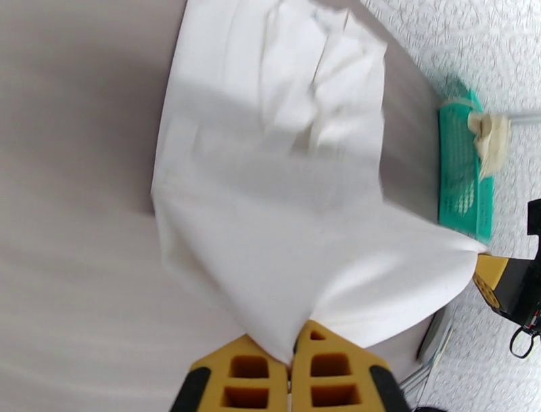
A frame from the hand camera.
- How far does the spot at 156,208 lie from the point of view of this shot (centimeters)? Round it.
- 20 cm
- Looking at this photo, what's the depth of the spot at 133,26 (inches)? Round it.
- 7 in
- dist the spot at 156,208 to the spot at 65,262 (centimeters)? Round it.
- 8 cm
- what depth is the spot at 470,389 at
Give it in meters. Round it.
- 0.52 m
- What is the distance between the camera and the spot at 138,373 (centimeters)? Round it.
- 18 cm
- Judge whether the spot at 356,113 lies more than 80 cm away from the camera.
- No
